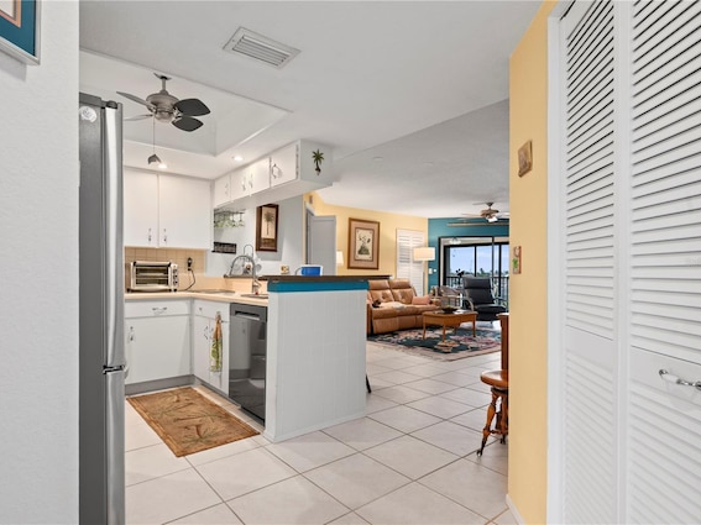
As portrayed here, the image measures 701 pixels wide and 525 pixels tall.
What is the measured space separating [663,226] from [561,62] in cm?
96

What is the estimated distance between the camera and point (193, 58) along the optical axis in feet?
7.71

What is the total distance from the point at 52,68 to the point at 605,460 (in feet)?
5.90

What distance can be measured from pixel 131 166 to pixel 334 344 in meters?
2.93

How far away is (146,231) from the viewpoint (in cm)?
440

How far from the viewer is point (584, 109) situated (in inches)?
59.6

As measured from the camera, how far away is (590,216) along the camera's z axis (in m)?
1.46

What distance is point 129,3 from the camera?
1847mm

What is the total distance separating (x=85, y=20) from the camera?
195 centimetres

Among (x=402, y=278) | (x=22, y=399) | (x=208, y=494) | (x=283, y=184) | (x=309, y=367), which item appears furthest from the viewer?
(x=402, y=278)

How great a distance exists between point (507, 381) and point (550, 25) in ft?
6.17

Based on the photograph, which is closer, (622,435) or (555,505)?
(622,435)

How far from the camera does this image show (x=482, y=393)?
13.5ft

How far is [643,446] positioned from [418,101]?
246 centimetres

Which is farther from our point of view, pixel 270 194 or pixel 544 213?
pixel 270 194

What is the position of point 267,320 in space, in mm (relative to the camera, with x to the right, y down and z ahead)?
(-603, 420, 2985)

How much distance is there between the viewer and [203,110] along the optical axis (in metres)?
2.60

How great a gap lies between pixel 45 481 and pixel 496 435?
2850 mm

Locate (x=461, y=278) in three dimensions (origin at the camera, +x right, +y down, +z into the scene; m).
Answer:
(2.89, 0.42, 11.00)

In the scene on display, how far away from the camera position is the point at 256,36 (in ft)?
7.01

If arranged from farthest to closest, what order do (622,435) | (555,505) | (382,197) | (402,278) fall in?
(402,278)
(382,197)
(555,505)
(622,435)

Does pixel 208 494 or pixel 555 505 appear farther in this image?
pixel 208 494

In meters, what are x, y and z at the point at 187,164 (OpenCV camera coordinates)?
(-1.73, -1.03, 4.32)
